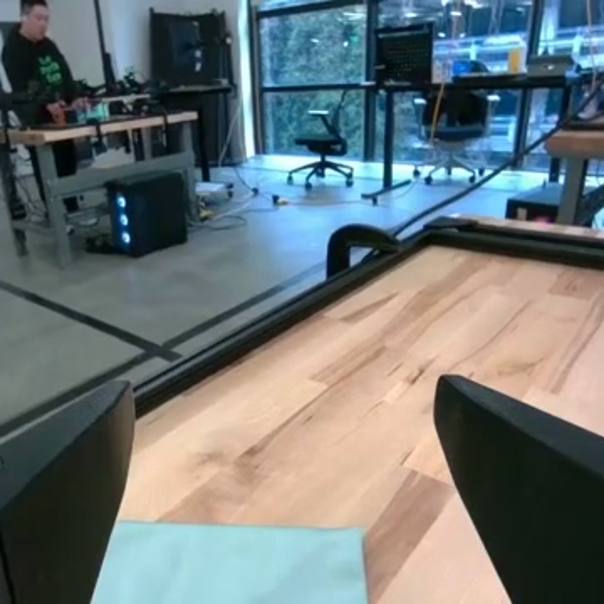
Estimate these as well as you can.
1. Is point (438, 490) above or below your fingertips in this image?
Point (438, 490) appears below the fingertips in the image.
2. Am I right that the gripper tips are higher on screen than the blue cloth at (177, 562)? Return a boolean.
True.
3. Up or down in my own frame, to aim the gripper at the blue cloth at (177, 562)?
Shift down.
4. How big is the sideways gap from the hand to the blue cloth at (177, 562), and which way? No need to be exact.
41 mm left or so.
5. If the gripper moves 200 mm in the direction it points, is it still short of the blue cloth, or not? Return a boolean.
false
